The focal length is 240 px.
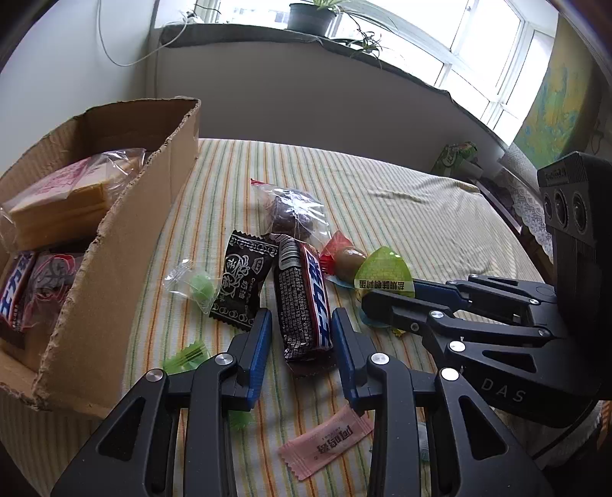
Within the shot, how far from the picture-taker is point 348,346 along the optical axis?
0.281 ft

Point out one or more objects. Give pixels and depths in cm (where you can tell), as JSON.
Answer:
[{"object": "clear-wrapped green candy", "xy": [200, 287]}, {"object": "torn brown cardboard box", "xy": [126, 245], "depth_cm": 8.5}, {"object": "dark brown chocolate bar", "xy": [301, 302], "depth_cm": 11.0}, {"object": "brown egg-shaped snack", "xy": [346, 260], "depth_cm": 15.7}]

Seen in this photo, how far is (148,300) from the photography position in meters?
0.11

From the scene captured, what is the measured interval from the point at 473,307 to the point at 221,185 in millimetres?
220

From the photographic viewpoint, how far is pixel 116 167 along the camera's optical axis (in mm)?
102

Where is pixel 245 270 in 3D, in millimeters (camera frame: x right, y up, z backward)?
(-29, -9, -122)

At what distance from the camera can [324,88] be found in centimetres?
55.9

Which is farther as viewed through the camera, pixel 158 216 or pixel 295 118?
pixel 295 118

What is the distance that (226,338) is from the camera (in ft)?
0.37

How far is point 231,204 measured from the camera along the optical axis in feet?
0.60

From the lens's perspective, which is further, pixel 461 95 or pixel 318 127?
pixel 461 95

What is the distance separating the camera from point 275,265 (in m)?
0.12

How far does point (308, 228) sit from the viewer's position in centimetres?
15.5

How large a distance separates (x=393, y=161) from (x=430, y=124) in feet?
0.72

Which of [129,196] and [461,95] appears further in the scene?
[461,95]

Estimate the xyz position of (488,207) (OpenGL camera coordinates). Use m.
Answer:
(0.387, 0.095, -0.367)

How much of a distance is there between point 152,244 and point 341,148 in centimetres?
73.2

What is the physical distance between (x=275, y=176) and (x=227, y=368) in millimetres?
192
